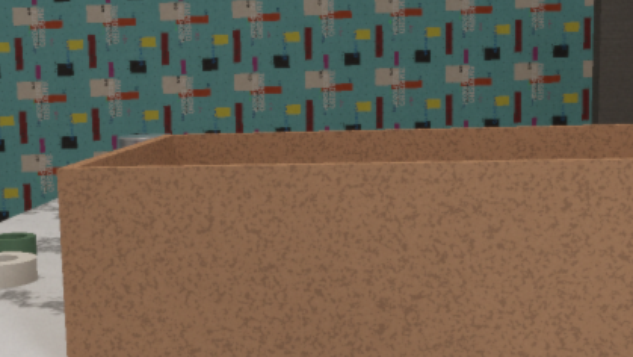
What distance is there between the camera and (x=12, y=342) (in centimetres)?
63.8

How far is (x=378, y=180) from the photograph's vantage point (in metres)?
0.53

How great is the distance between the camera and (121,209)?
1.792ft

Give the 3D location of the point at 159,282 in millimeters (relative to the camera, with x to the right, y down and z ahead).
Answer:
(-85, 56, 549)

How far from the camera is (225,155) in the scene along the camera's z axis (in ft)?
2.60

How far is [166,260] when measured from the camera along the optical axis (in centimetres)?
54.7

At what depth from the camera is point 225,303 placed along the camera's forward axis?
21.55 inches

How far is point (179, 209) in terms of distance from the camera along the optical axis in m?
0.54

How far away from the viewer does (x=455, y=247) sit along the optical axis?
21.03 inches

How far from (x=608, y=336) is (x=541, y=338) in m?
0.03

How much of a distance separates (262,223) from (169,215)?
0.05 m

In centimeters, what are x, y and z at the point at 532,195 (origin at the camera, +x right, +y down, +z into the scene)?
(10.7, 0.9, 52.8)

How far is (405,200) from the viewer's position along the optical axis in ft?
1.75

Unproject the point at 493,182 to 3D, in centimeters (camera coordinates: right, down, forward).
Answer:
(8.8, 0.2, 52.9)
